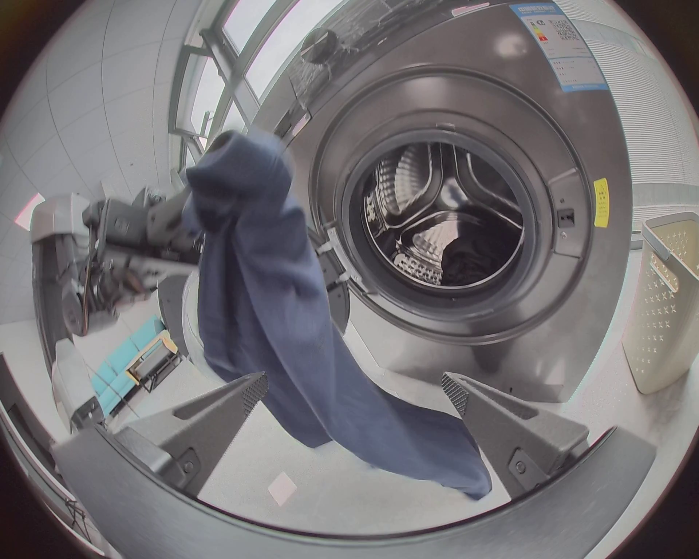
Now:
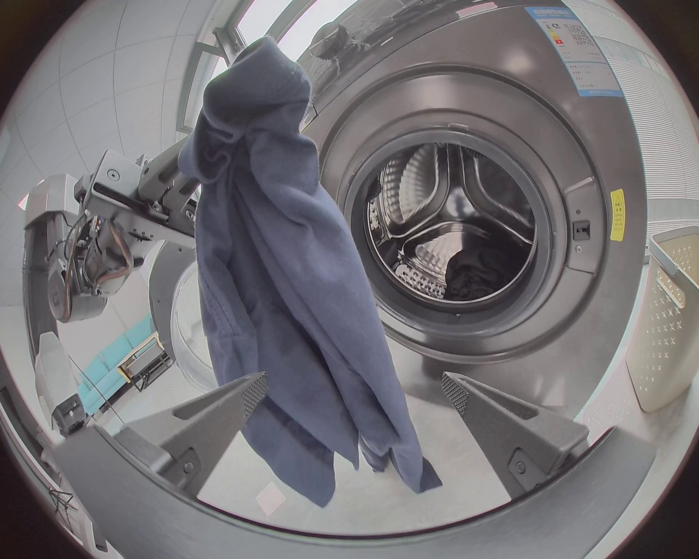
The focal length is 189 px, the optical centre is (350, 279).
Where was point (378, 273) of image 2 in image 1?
[377, 264]
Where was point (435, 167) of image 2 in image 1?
[429, 159]
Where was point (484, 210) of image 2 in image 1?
[478, 199]
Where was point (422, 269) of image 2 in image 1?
[420, 258]
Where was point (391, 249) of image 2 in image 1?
[389, 239]
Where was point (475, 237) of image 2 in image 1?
[469, 225]
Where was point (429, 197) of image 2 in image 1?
[424, 188]
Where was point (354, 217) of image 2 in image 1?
[352, 212]
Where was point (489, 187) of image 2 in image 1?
[481, 176]
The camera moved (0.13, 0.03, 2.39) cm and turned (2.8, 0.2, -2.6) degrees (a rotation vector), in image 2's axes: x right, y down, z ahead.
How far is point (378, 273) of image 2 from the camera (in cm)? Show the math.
Same point in image 1: (377, 264)
Lens distortion: small
With the camera's turn undone = (377, 264) rotated by (-2.8, -0.2, 2.6) degrees = (377, 274)
Shift in x = 377 − 378 = -1 px, too small to triangulate
Depth by eye ≈ 38.9 cm
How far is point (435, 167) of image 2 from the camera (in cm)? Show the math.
Same point in image 1: (429, 159)
Lens distortion: too large to triangulate
Depth by eye ≈ 41.5 cm
